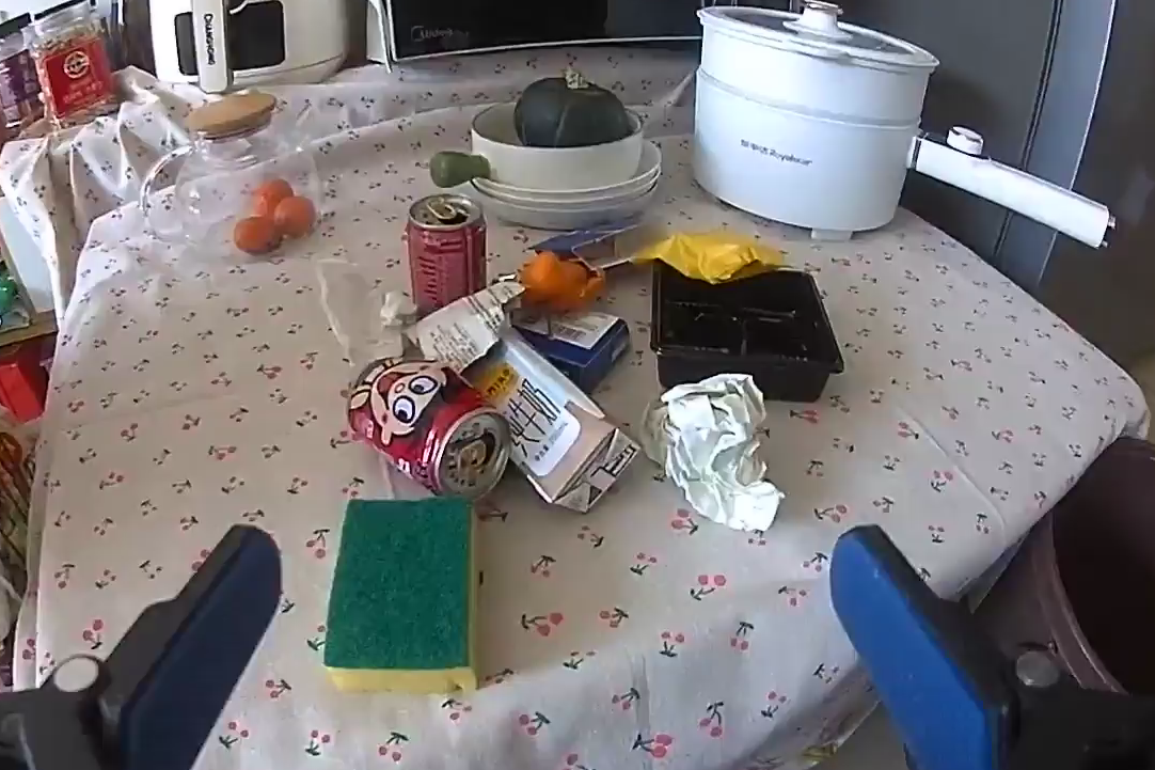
is the red cartoon can near (x=418, y=414) thinner than 12 cm across
Write 1 for yes and 0 for no. -> 1
How big is the red cartoon can near (x=418, y=414) along its longest side? -> 9.2 cm
Estimate the real-world distance between the drink can near (x=448, y=226) and the green sponge near (x=400, y=612). -> 23.8 cm
Which of the red cartoon can near (x=418, y=414) and the drink can near (x=448, y=226) is the camera farther from? -> the drink can
